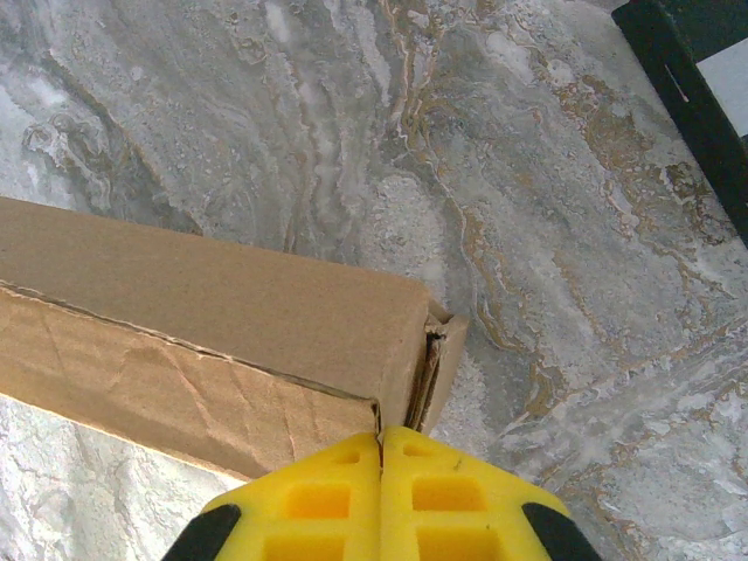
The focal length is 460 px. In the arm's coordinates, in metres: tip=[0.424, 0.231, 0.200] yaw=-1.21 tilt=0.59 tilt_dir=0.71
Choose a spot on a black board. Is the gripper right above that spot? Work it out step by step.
Black board: pixel (690, 94)
Where the gripper would land: (446, 371)
Error right in the picture ≈ 0.126 m
Error up in the picture ≈ 0.138 m
Picture right, in the arm's axes = (cos(yaw), sin(yaw)) = (cos(-1.21), sin(-1.21)) = (0.353, -0.936)
Picture up, in the arm's axes = (-sin(yaw), cos(yaw)) = (0.936, 0.353)
Move = error right × picture right + error up × picture up = 0.126 × (0.353, -0.936) + 0.138 × (0.936, 0.353) = (0.174, -0.069) m
Target = tip + move = (0.424, 0.231) + (0.174, -0.069) = (0.598, 0.162) m
Distance to move = √(0.174² + (-0.069)²) = 0.187 m
Lined up (within 0.02 m)? 0.187 ≥ 0.02, so no
